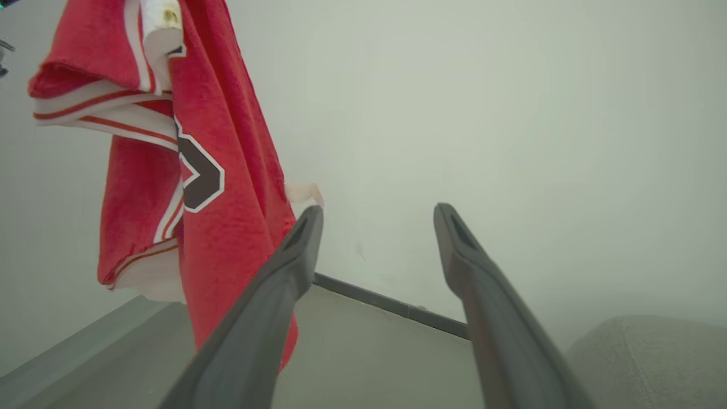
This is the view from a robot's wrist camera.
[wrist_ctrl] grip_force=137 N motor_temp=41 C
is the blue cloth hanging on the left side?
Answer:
It's on the left, but it's red, not blue.
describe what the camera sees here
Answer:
A red garment or cloth with white trim hangs on the left in front of a pale wall, with two dark gripper fingers in the foreground and a rounded grey object at lower right.
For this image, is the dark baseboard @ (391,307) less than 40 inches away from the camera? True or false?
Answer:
True
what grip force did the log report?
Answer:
137 N
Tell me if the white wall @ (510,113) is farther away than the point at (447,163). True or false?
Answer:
False
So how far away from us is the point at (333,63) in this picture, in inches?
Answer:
25.7 inches
